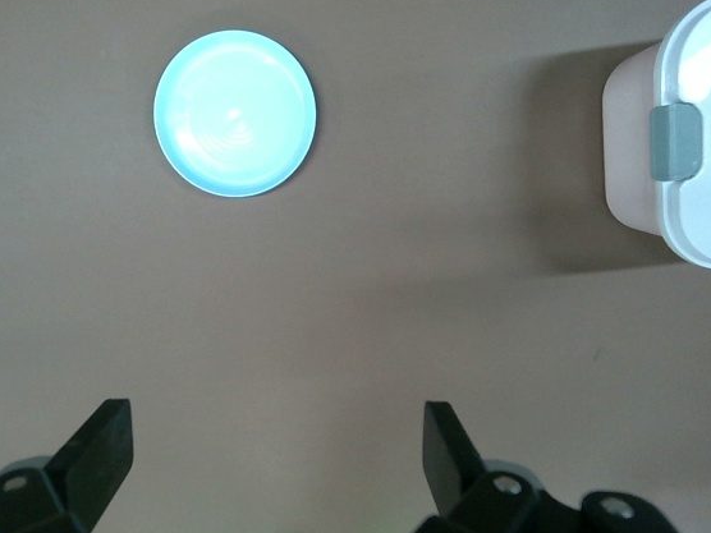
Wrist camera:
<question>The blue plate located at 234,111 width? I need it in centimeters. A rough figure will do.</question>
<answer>About 19 centimeters across.</answer>
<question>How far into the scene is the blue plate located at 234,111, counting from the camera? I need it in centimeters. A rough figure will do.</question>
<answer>Estimated at 57 centimeters.</answer>
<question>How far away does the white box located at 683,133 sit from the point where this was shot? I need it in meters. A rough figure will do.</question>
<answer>I'd say 0.42 meters.</answer>
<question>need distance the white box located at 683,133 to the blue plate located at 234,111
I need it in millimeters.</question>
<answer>Roughly 438 millimeters.</answer>
